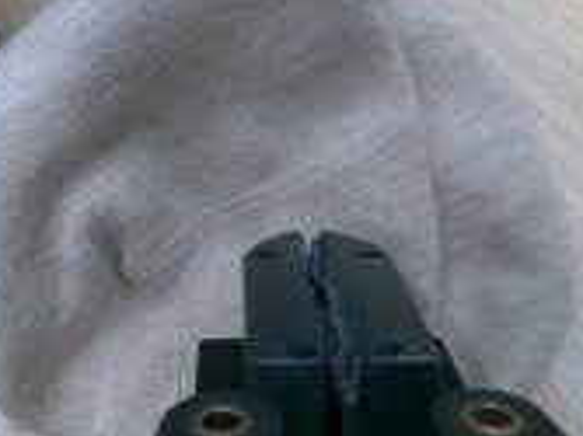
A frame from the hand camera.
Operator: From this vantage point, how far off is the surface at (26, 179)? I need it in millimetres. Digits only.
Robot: 80
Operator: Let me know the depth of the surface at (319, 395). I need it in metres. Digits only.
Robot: 0.069
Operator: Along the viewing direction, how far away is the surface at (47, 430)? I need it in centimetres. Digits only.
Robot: 9.7
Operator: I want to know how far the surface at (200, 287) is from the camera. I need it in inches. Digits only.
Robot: 3.8
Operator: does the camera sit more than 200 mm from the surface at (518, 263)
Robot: No.
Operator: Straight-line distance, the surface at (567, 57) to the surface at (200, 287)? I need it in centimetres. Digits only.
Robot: 8.9
